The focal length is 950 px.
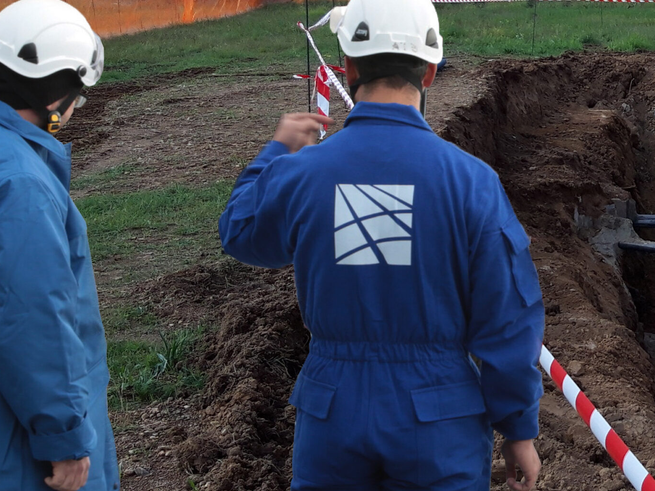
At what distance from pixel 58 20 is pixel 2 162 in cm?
50

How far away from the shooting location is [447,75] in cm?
1574

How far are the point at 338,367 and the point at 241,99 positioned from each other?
13288mm

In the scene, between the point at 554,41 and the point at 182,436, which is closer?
the point at 182,436

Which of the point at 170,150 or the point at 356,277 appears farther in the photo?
the point at 170,150

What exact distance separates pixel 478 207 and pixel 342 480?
75 centimetres

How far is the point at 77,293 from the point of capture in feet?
8.10

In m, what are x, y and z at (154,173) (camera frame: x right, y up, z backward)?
(-1.91, 0.81, -10.91)

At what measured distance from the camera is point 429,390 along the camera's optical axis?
2.29 meters

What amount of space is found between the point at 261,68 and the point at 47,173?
54.3 feet

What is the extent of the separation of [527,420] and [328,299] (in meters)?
0.58

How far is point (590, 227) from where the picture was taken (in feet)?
36.7

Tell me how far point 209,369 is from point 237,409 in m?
0.74

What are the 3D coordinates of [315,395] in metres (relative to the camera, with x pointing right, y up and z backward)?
(-0.03, -0.37, -2.37)

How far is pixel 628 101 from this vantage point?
54.2 feet

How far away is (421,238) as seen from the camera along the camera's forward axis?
2.28m

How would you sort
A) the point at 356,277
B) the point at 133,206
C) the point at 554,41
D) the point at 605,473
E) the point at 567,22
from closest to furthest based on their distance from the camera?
the point at 356,277
the point at 605,473
the point at 133,206
the point at 554,41
the point at 567,22

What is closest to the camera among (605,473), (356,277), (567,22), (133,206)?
(356,277)

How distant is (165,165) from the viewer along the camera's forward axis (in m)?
11.3

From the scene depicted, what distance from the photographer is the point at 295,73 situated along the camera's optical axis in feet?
58.6

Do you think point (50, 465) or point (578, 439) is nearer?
point (50, 465)

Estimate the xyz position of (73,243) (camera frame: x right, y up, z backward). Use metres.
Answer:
(-0.65, 0.01, -2.56)

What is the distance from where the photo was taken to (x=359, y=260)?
2.30 m
